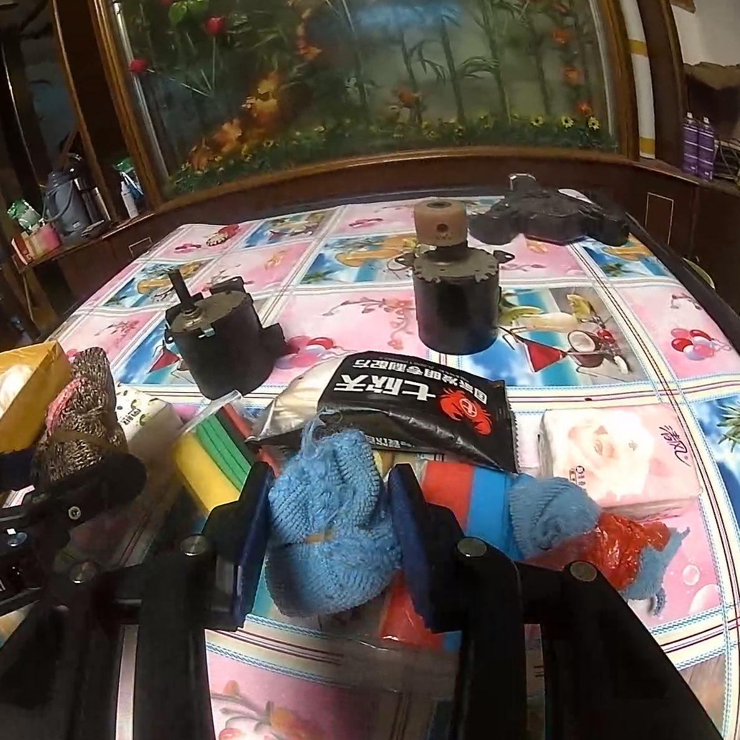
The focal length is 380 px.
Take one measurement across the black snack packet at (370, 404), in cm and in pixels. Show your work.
Real size ~ 11.6 cm
Edges: (278, 395), (513, 419)
Size in pixels = sqrt((513 - 278)**2 + (419 - 395)**2) = 236 px
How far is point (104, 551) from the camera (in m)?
0.166
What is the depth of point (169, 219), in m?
1.391
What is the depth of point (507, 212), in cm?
35.9
